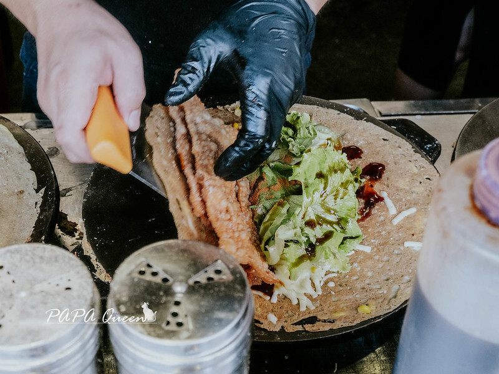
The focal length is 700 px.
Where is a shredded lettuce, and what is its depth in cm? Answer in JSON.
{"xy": [306, 207], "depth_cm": 70.2}
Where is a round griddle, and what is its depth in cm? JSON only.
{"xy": [153, 221], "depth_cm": 69.1}
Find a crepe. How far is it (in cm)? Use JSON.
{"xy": [378, 231], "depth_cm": 71.4}
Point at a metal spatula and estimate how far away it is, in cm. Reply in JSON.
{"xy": [121, 142], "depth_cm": 55.9}
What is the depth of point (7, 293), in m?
0.40
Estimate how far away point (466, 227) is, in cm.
38.5
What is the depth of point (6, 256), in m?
0.42
